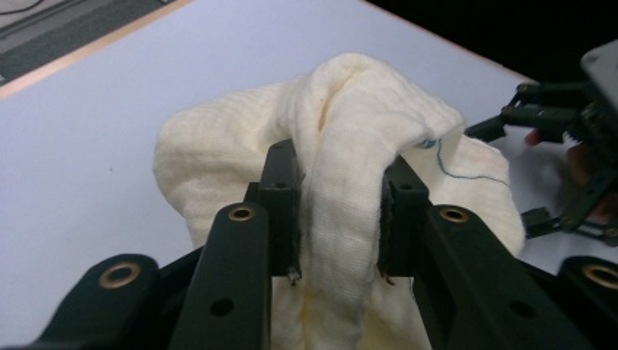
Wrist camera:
From the camera's point of view, is pixel (x=472, y=61) more than 19 centimeters away? yes
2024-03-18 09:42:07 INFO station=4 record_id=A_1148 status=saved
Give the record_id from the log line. A_1148
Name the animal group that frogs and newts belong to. Amphibians
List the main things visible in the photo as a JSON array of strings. ["cream cloth", "black gripper fingers", "white table", "second black gripper at the right edge", "fingers of a hand"]
Let me know the depth of the cloth seen at (x=343, y=146). Give it in cm. Tell me briefly. About 9.3 centimeters from the camera.
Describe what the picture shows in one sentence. A black gripper holds a bunched cream cloth above a light-colored table, with another black gripper and part of a hand at the right.
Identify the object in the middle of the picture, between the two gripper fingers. It is a cream-colored cloth.
